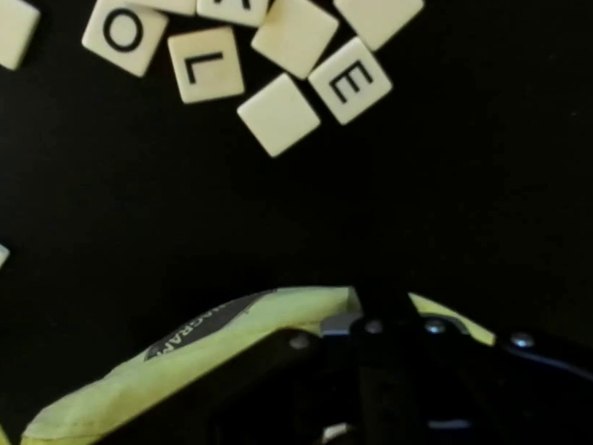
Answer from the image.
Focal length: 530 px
Input: Guess how far point column 511, row 334 is from the lens. Use m. Just the number.
Output: 0.123
Input: Work out how far point column 56, row 135 is from the camera's viewpoint. Use m. Just the number.
Output: 0.163
Input: Which one is closer to the lens, point column 98, row 80 or point column 53, row 257, in this image?
Output: point column 98, row 80
